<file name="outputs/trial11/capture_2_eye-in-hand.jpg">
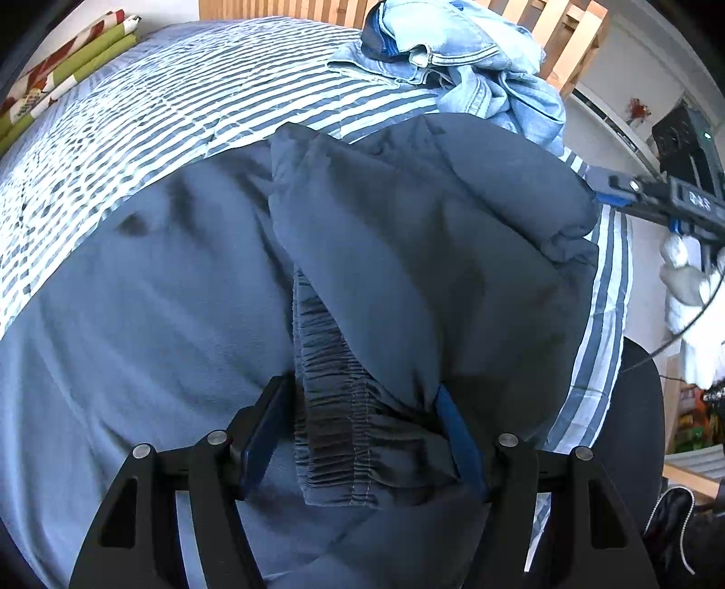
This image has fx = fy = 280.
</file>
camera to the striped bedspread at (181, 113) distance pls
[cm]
23.5 cm
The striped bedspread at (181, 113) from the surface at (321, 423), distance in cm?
37.9 cm
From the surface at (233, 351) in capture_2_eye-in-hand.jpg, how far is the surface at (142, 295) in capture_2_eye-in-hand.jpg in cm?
6.8 cm
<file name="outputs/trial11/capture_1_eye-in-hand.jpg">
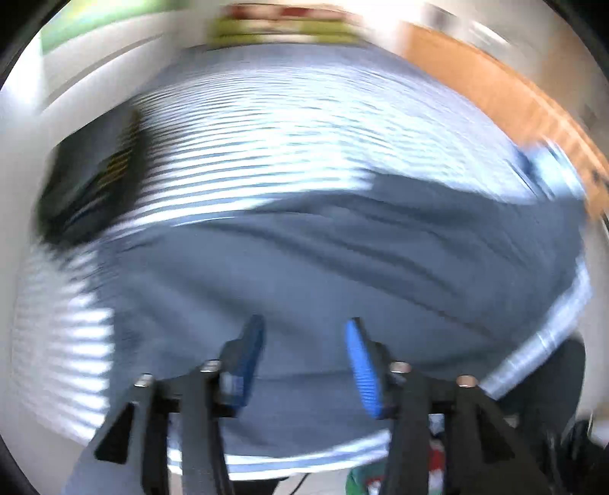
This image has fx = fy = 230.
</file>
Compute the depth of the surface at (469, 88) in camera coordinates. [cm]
63.2 cm
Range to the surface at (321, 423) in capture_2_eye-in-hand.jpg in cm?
10.3 cm
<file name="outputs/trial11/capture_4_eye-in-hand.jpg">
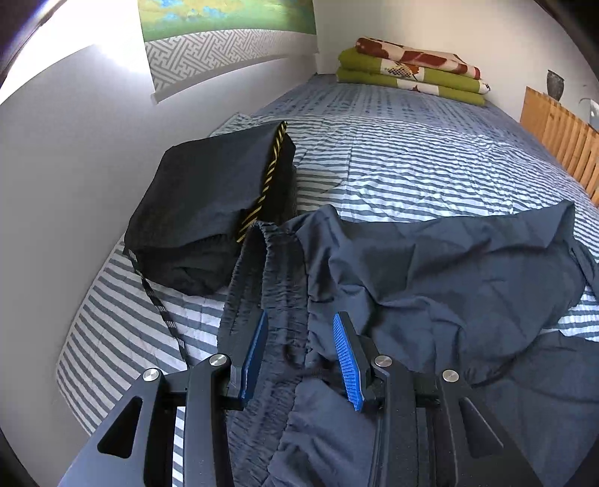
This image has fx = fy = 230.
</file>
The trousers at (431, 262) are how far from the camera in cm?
21.3 cm
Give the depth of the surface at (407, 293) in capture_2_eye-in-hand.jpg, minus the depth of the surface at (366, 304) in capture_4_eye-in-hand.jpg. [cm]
-8.3 cm
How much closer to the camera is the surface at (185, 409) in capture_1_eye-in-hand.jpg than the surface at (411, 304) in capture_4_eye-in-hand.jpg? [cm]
14.5 cm
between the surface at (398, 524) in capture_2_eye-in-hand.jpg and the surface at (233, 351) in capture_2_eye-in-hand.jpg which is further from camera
the surface at (233, 351) in capture_2_eye-in-hand.jpg
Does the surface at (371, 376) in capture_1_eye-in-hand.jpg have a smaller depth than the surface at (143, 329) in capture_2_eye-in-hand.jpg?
yes
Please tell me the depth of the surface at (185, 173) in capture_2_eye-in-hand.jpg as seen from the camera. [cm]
15.9 cm
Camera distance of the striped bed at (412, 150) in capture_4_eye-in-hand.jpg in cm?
43.7 cm
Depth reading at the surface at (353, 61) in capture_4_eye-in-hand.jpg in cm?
88.5 cm
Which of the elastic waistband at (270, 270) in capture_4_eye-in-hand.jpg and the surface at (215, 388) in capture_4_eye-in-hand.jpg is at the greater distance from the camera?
the elastic waistband at (270, 270) in capture_4_eye-in-hand.jpg
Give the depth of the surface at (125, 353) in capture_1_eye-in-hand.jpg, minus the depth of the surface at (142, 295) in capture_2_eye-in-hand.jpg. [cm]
5.0 cm
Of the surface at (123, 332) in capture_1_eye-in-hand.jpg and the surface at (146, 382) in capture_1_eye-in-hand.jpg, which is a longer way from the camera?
the surface at (123, 332) in capture_1_eye-in-hand.jpg
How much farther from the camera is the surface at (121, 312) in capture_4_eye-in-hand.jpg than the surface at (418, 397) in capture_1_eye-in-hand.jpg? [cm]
19.9 cm
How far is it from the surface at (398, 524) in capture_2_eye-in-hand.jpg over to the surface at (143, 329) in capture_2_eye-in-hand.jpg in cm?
15.9 cm
